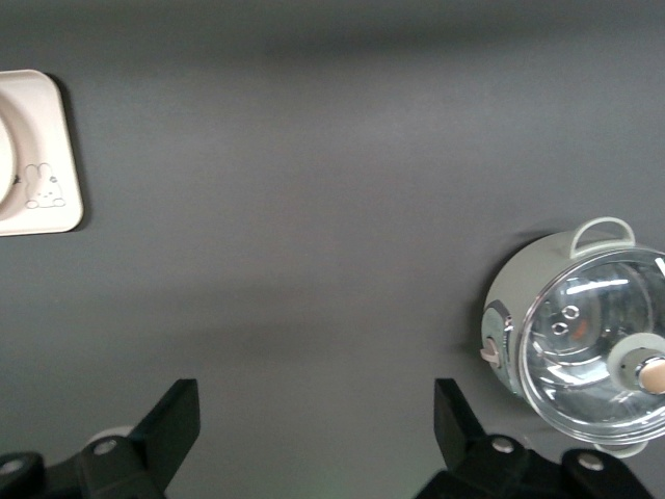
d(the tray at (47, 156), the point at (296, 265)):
386 millimeters
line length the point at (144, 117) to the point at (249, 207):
188 millimeters
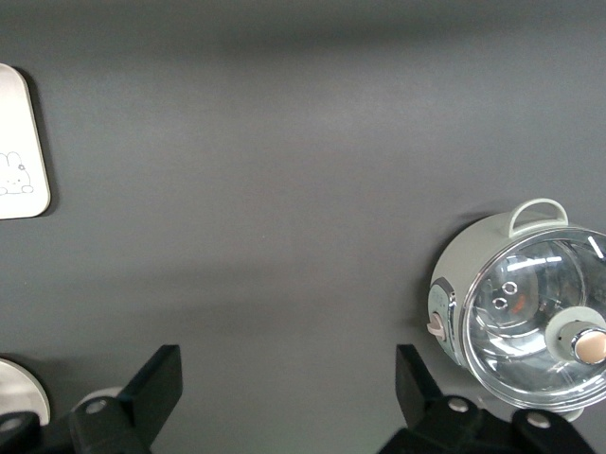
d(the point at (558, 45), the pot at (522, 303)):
364 millimeters
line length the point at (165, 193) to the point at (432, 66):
433 millimeters
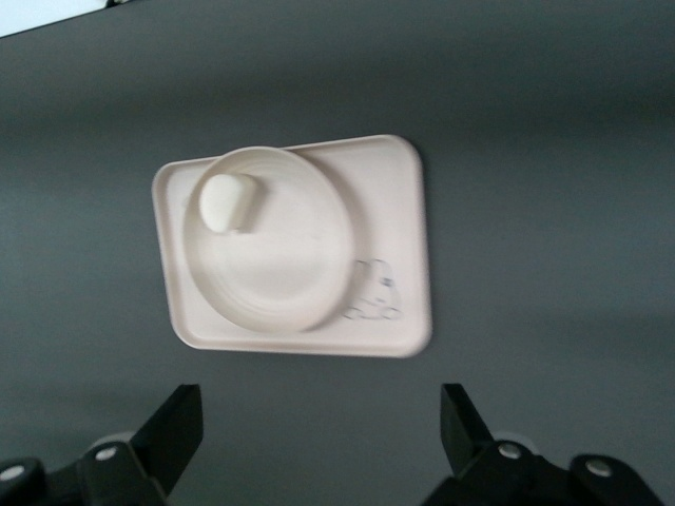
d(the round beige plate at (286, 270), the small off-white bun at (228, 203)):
93 millimeters
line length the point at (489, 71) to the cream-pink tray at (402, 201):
138 millimeters
